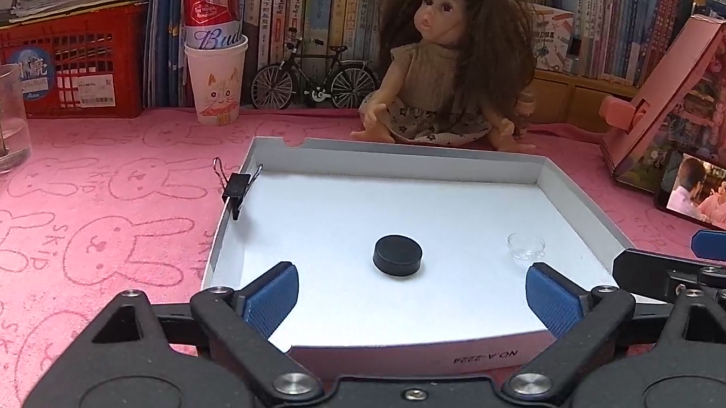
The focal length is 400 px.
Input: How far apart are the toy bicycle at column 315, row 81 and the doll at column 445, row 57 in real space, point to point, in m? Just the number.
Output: 0.181
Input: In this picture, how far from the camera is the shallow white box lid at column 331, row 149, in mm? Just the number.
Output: 370
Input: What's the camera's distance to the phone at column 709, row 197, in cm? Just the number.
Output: 41.0
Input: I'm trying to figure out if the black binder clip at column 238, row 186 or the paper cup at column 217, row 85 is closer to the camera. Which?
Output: black binder clip
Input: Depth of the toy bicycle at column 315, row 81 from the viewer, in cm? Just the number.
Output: 52.2
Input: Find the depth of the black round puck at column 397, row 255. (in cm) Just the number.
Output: 27.3
